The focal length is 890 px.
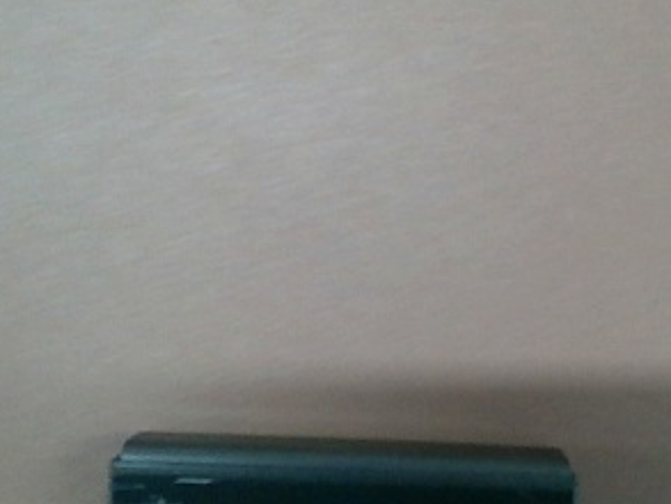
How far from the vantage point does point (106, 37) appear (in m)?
0.162

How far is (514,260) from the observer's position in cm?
15.4

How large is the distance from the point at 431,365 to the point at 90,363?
0.198 feet

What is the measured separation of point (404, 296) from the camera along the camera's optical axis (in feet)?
0.511

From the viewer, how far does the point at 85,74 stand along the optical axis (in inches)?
6.40

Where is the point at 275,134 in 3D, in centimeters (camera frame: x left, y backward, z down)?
(1.0, -15.9, -2.1)

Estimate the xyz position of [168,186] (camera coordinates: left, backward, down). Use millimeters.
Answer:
(29, -161, -12)

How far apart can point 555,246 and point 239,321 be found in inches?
2.25

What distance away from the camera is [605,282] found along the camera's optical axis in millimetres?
152

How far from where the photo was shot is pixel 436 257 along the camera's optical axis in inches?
6.12

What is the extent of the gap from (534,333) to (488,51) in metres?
0.050

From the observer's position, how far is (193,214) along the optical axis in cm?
16.0

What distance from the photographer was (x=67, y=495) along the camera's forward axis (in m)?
0.161

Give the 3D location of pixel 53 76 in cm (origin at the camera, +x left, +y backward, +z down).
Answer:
(5.0, -16.3, -3.2)

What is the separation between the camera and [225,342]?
159 millimetres

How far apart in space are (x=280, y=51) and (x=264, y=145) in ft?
0.056

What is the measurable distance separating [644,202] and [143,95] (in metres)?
0.091

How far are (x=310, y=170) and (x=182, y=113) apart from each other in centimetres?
2.5
